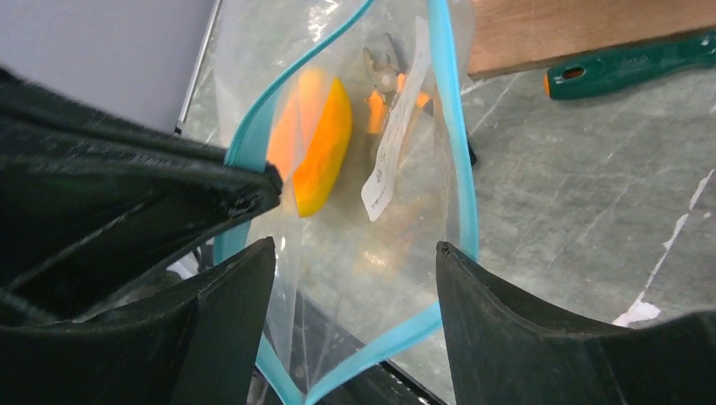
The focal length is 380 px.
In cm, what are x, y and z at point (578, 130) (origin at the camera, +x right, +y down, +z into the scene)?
(14.5, -4.7, 24.3)

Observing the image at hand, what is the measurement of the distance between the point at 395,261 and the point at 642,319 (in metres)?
0.169

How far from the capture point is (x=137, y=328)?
0.210 ft

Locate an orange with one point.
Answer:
[317,141]

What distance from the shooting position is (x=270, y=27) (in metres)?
0.407

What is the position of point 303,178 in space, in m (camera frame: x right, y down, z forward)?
(-0.045, -0.020, 0.314)

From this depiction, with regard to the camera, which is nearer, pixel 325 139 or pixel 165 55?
pixel 325 139

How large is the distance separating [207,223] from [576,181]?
0.226 meters

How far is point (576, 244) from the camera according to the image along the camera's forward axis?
241 mm

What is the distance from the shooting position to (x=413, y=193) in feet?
1.009

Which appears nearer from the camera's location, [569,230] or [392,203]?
[569,230]

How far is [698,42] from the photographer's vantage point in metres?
0.198

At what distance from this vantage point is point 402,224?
312 mm

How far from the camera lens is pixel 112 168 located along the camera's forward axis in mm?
106

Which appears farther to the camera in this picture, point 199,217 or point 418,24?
point 418,24

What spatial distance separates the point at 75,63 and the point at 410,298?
0.456 m

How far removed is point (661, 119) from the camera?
219 millimetres

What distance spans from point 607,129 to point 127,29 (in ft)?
1.704
